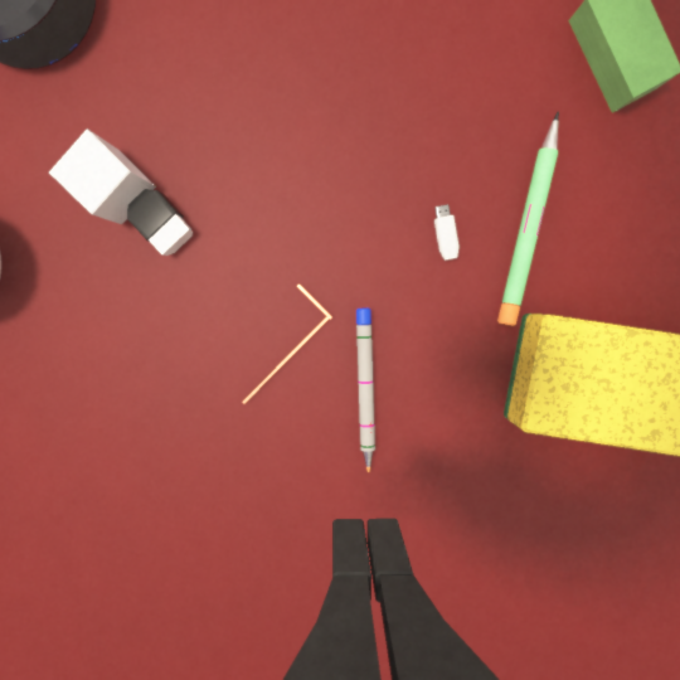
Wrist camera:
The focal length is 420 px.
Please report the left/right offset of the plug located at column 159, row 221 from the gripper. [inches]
left by 4 inches
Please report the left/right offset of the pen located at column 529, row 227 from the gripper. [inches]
right by 4 inches
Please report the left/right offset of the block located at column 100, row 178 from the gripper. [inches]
left by 5 inches
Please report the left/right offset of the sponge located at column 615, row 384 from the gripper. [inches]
right by 6 inches
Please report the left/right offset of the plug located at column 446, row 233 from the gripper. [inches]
right by 2 inches
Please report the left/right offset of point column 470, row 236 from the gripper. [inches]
right by 3 inches
